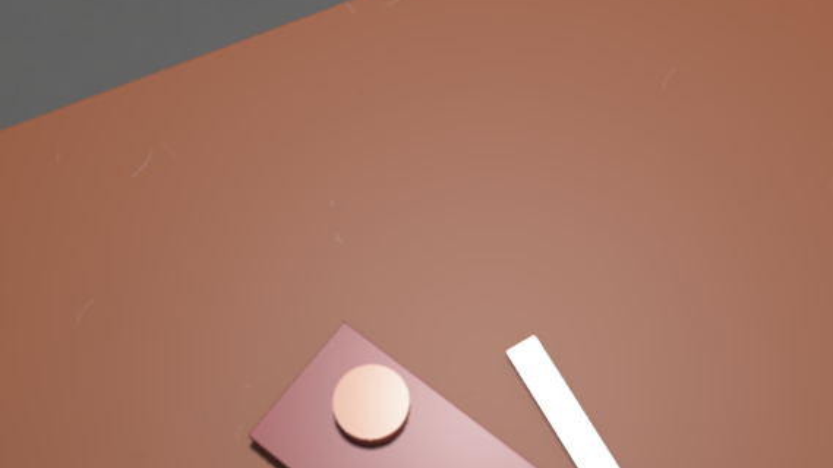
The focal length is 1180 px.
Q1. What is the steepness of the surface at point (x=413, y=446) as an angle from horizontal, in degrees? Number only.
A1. 0

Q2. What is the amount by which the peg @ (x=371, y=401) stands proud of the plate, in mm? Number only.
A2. 11

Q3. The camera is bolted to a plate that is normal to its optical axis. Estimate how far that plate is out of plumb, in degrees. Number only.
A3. 68

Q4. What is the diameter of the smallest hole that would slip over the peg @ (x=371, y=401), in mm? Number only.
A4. 35

